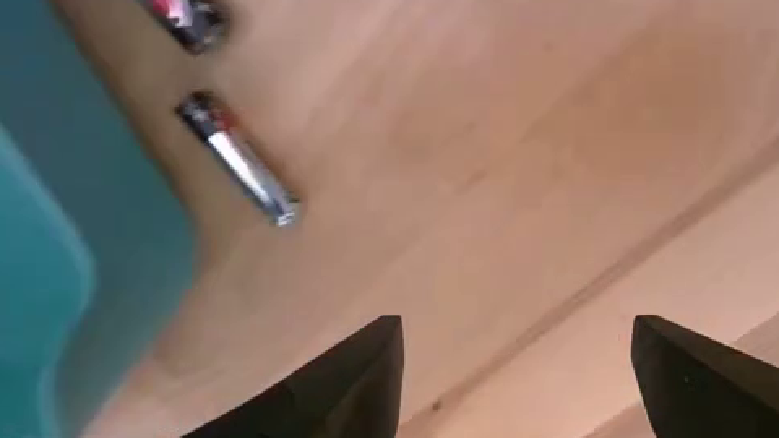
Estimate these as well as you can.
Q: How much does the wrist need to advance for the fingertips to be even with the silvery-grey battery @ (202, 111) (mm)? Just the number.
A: 50
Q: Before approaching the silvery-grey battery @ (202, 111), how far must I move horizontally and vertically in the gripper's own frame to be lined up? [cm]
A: left 8.3 and up 4.2
